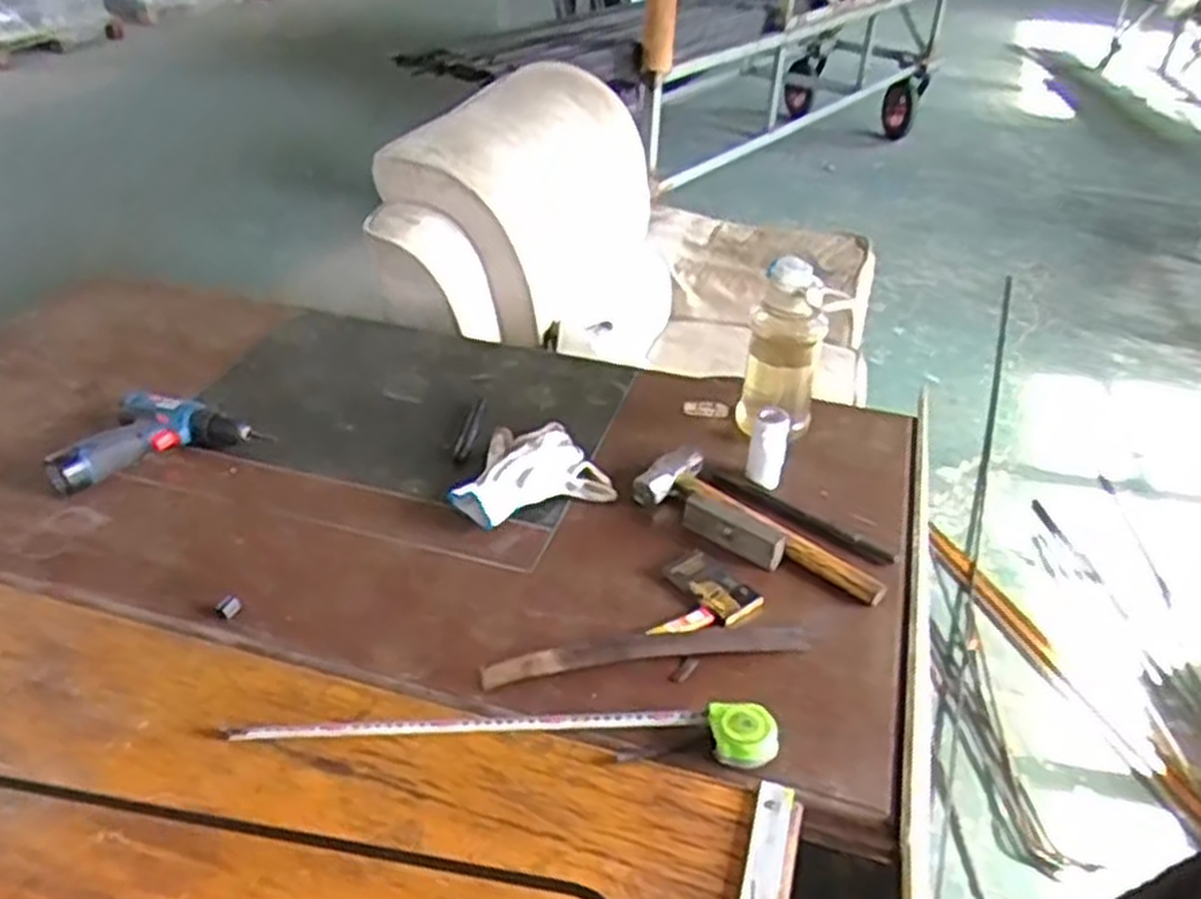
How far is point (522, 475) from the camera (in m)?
1.168
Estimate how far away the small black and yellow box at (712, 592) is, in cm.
104.5
